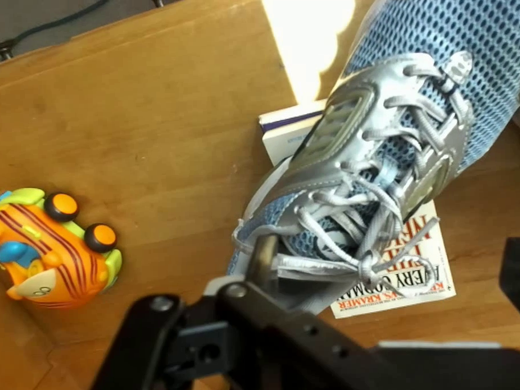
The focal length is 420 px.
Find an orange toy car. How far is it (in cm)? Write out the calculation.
Position in the image: (50, 250)
Edge pixels: (10, 297), (78, 211)
Size in the image = sqrt((78 - 10)**2 + (297 - 211)**2) = 110 px
Physical size ~ 9.4 cm
Distance from the camera = focal length * physical size / size in the image = 420 * 9.4 / 110 = 35.9 cm
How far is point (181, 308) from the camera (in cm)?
10.7
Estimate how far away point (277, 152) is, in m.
0.303
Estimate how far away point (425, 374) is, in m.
0.087
